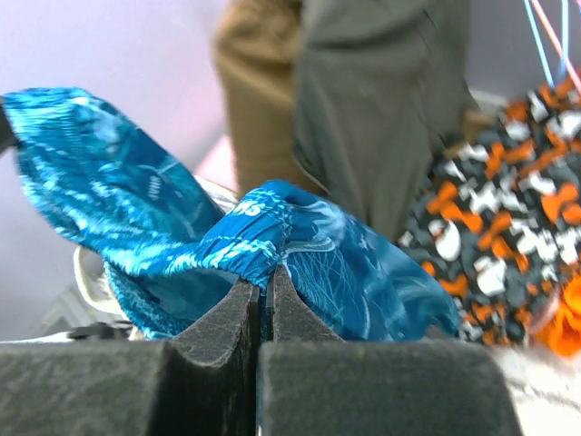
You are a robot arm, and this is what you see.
Prompt: Tell me how far into the scene the spot at pixel column 66, row 114 sits, measured from the camera. Use centimeters. No need to be exact. Number only.
Response: 28

Prompt: how much behind the spot at pixel column 232, row 262 is the spot at pixel column 242, row 148
Use centimeters. No need to be exact. Number only.
Response: 35

Prompt: Along the viewing direction, how far away is the spot at pixel column 207, row 321? Use centimeters. No need to be exact. Number only.
Response: 9

Prompt: Identify whichever of the spot at pixel column 418, row 56 and the spot at pixel column 359, row 248 lies farther from the camera.
Response: spot at pixel column 418, row 56

Prompt: Checking: how far is the spot at pixel column 207, row 255 from my camera right now? Use centimeters. No need to be exact. Number only.
Response: 14

Prompt: What's the as-the-crow-flies distance from the spot at pixel column 207, row 321 to the spot at pixel column 359, row 248? Use centimeters. No need to be exact. Number only.
Response: 11

Prompt: how far is the spot at pixel column 418, row 56 from the spot at pixel column 232, row 262 in real life
Use centimeters. No need to be exact. Number only.
Response: 43

